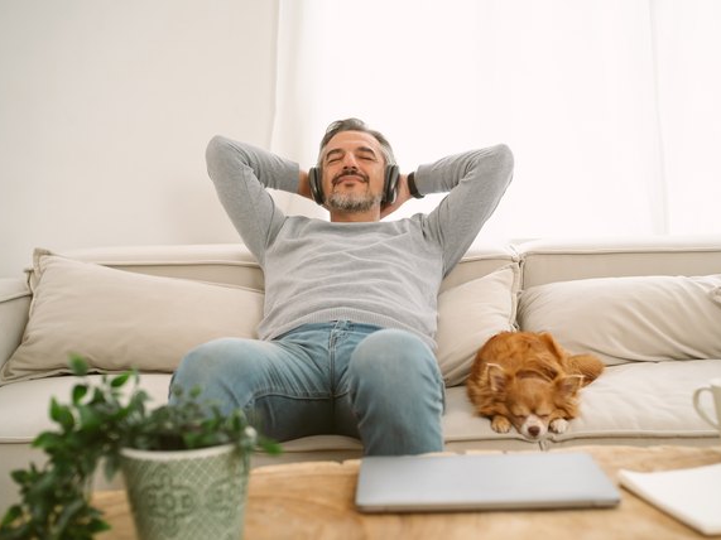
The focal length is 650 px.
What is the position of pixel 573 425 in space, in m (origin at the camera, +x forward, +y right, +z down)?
(1.46, 0.49, 0.36)

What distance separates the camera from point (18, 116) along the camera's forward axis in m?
2.46

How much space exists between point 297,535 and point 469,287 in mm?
1317

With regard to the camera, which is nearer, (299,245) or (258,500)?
(258,500)

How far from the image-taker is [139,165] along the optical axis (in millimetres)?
2699

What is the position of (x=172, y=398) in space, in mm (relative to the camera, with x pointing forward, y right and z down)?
(1300, -370, 253)

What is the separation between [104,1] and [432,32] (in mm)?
1319

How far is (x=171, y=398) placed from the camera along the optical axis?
1.31m

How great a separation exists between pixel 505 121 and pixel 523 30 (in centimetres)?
39

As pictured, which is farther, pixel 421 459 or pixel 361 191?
pixel 361 191

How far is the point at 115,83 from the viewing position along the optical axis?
2.67 meters

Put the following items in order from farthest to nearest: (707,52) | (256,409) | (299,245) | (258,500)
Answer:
1. (707,52)
2. (299,245)
3. (256,409)
4. (258,500)

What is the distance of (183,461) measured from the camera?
25.5 inches

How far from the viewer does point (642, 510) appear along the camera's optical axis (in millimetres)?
775

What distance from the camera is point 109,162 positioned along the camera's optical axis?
8.71ft

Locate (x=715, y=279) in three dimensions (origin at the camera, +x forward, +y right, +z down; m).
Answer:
(1.92, 1.09, 0.03)

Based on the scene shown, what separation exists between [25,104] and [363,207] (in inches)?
54.1

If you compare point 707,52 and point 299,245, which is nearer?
point 299,245

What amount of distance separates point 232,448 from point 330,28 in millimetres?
2351

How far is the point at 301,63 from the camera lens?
8.84 feet

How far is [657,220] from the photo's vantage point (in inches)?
101

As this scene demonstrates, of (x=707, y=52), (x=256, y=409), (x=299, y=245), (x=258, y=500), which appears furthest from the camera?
(x=707, y=52)

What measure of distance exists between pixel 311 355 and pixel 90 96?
1.65 meters
